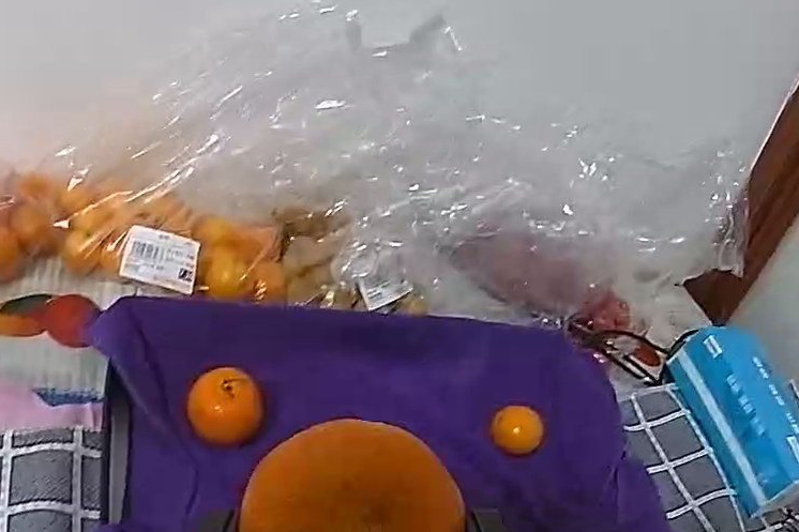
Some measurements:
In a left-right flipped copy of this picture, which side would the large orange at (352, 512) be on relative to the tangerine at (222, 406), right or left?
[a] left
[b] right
a
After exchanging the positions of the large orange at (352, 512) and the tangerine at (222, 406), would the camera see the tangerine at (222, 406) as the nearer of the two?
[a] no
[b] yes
b
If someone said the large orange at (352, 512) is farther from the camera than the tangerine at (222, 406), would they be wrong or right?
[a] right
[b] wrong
b
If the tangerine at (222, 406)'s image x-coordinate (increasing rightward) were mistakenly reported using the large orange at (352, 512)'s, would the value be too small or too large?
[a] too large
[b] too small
a
